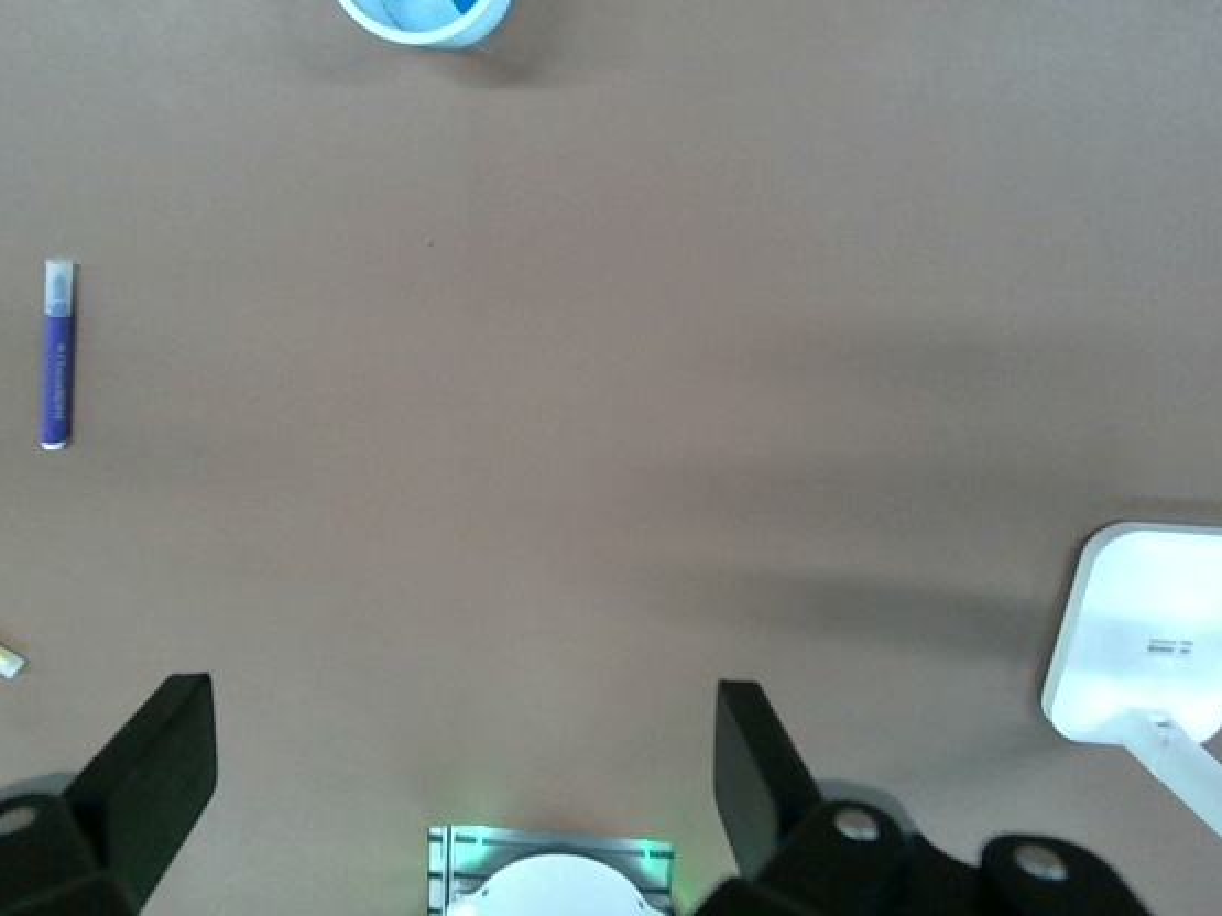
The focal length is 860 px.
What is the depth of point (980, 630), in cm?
59.7
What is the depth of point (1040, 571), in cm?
58.1
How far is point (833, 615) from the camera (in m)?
0.600
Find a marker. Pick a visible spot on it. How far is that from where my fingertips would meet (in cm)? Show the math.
Where the fingertips would meet: at (473, 701), depth ≈ 16.4 cm
Marker: at (56, 399), depth ≈ 57.0 cm
Forward = object depth - fingertip depth = 57.0 - 16.4 = 40.6 cm
Right of the fingertips ≈ -30.8 cm
Down from the fingertips ≈ -5.4 cm
Straight-line distance = √(forward² + right² + down²) = √(40.6² + (-30.8)² + (-5.4)²) = 51.2 cm
